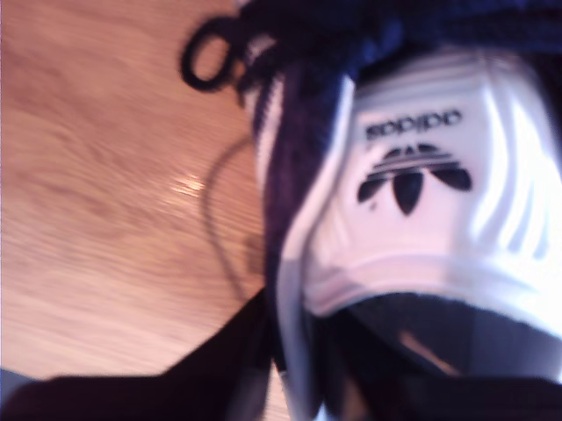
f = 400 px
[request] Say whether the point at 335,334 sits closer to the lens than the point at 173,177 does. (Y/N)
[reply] Y
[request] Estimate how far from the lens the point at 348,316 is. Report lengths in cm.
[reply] 10.2
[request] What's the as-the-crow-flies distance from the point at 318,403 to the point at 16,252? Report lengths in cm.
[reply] 16.7
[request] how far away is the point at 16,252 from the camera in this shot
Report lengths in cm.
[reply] 19.4
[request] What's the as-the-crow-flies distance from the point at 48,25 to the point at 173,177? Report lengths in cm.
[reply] 8.0
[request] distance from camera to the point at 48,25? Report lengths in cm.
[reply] 16.7
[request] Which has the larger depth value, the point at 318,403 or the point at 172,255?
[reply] point at 172,255
